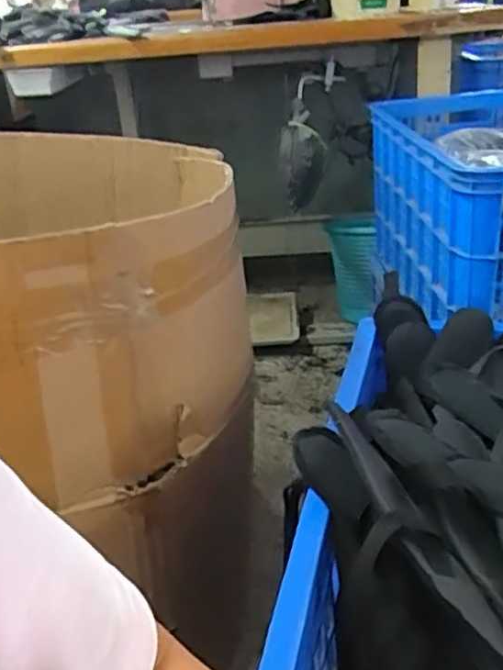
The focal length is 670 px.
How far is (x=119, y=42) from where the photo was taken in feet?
4.325

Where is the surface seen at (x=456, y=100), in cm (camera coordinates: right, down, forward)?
(40.1, -45.9, 129.2)

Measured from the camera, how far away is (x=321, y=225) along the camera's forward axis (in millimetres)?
1732

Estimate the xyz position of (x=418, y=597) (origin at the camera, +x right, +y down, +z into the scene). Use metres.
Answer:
(0.136, 0.214, 0.550)

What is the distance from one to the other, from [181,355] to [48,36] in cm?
99.5

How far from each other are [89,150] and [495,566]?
839 millimetres

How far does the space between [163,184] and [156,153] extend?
0.155 ft

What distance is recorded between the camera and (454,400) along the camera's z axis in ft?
2.614

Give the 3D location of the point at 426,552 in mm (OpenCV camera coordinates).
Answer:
(137, 170, 526)

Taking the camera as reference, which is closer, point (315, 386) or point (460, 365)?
point (460, 365)

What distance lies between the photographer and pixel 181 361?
2.347 ft

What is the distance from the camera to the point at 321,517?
0.591 metres

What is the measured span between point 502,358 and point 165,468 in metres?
0.402

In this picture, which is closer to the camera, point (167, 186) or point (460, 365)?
point (460, 365)

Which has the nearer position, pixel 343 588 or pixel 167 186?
pixel 343 588

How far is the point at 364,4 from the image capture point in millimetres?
1390

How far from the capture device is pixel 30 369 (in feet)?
1.961

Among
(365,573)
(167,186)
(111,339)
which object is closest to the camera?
(365,573)

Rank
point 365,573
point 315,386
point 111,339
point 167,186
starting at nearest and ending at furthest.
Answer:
1. point 365,573
2. point 111,339
3. point 167,186
4. point 315,386

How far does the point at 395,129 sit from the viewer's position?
112.8 cm

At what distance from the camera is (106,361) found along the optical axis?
2.110 feet

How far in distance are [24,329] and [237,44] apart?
1000mm

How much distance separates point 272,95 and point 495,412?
1199 millimetres
